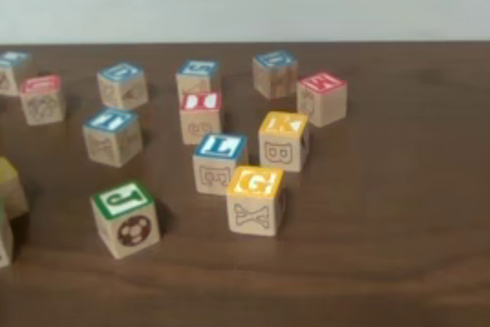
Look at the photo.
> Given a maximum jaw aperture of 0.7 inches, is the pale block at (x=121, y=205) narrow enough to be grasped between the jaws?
no
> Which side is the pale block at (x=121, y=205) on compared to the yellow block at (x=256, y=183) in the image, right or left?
left
